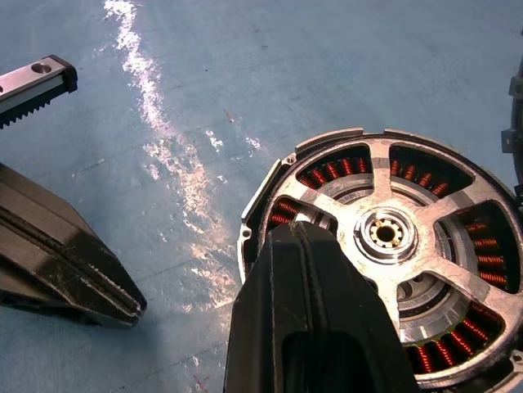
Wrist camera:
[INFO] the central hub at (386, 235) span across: 2.0 centimetres
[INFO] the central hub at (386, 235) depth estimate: 11.2 centimetres
